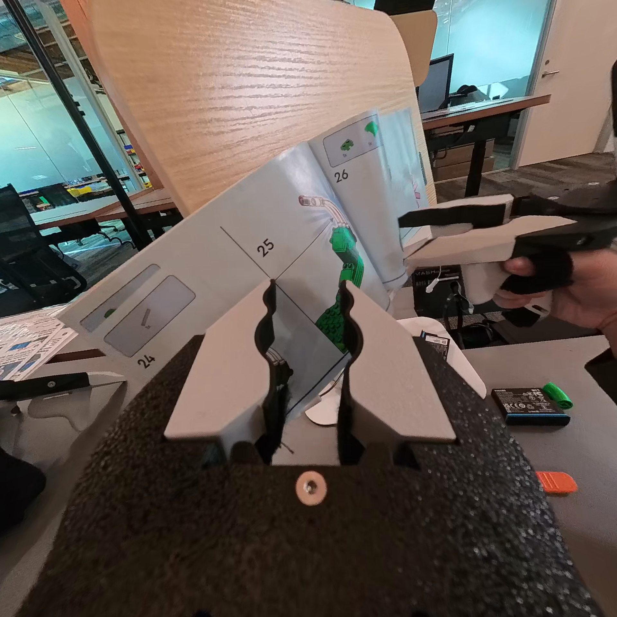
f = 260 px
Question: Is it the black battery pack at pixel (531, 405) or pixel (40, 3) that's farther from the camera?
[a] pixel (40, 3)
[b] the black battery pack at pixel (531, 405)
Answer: a

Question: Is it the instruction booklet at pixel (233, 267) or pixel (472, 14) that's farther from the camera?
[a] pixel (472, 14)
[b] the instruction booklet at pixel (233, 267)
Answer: a

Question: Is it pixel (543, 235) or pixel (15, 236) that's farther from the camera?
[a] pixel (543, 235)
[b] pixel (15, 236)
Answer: b

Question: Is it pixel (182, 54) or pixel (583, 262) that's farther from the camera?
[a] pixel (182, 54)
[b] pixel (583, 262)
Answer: b

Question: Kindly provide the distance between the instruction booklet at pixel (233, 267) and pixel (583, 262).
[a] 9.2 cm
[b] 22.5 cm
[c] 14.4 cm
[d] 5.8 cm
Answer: b

